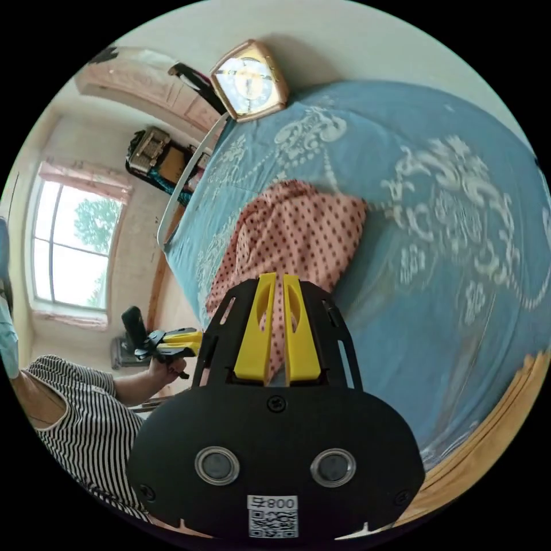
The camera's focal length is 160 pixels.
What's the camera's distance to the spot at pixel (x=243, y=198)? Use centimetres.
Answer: approximately 47.9 centimetres
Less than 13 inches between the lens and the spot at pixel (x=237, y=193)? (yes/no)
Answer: no
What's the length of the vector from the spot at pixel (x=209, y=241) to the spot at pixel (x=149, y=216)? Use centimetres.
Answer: approximately 278.9 centimetres
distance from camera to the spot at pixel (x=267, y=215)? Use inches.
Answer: approximately 13.2 inches
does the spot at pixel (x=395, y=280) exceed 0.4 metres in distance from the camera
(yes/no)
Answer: no
